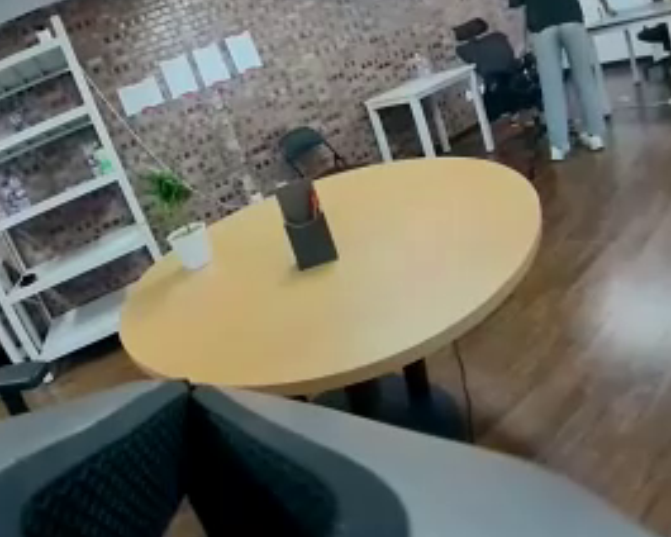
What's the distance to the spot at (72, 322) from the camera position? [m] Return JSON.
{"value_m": 2.05}
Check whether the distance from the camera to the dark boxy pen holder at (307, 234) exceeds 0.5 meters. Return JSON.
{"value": true}
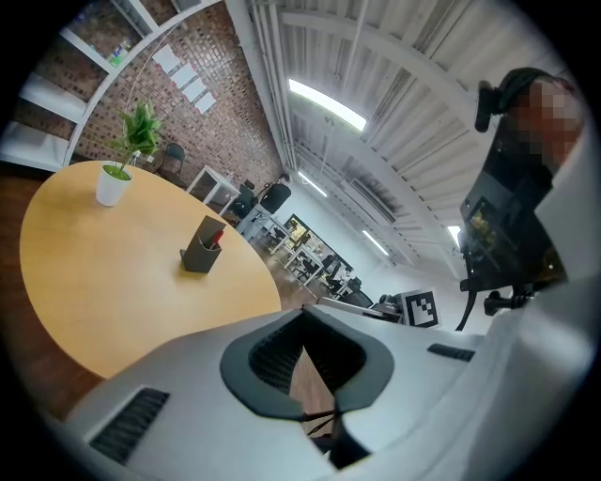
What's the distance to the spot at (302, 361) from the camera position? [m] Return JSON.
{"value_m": 1.39}
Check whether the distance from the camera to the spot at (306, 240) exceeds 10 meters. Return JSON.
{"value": false}
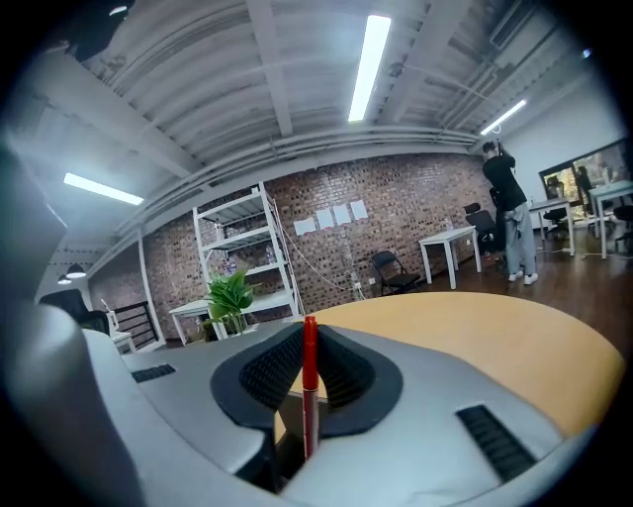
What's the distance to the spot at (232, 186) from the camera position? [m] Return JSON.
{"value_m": 2.02}
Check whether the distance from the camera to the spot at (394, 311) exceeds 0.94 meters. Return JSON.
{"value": false}
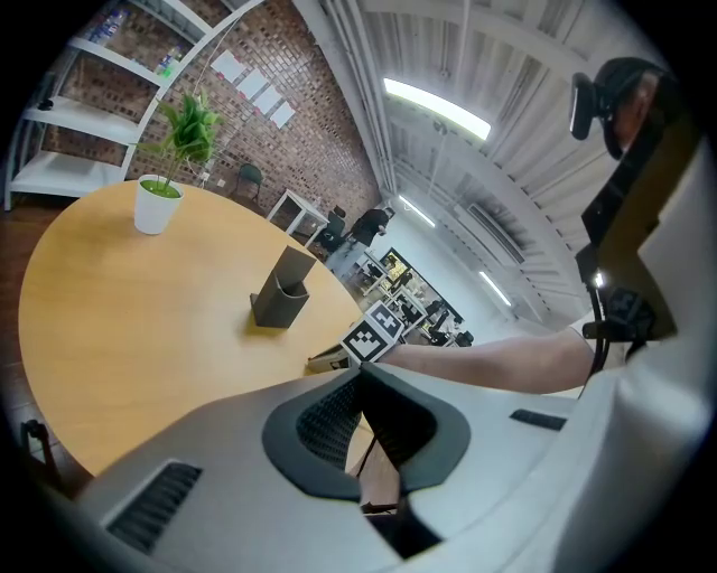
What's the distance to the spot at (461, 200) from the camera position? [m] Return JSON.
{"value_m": 2.61}
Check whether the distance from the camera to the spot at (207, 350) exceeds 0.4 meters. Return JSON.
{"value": false}
